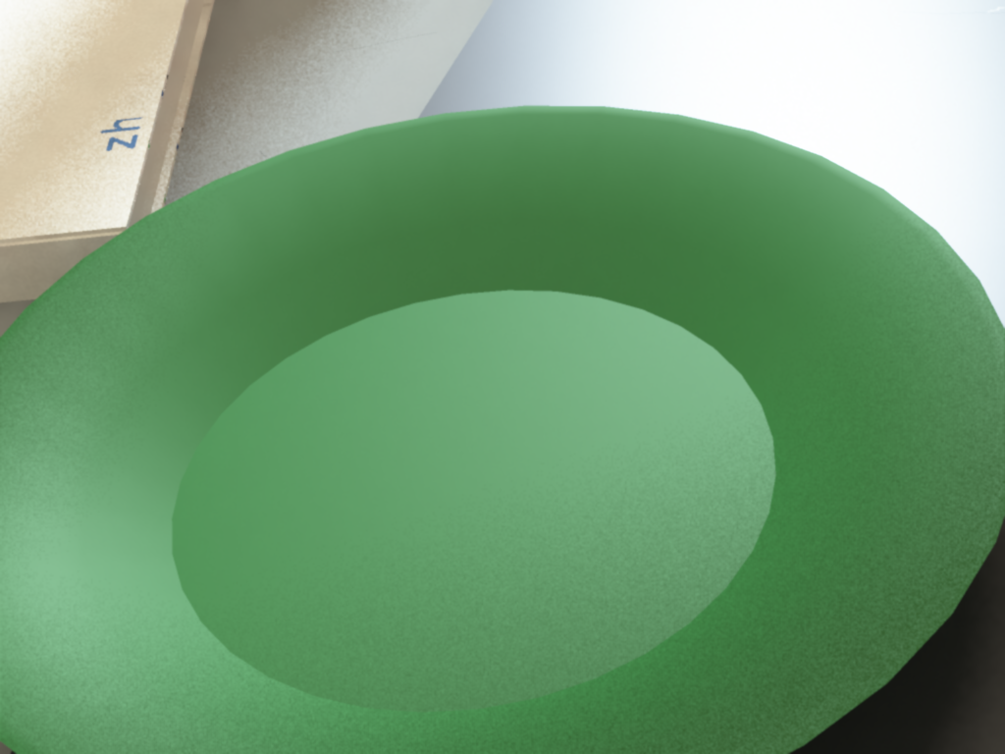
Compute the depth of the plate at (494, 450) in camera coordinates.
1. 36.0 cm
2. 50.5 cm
1. 36.0 cm
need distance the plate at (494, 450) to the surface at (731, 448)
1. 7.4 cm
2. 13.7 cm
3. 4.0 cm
3. 4.0 cm
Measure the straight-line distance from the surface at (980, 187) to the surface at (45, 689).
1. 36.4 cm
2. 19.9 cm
2. 19.9 cm
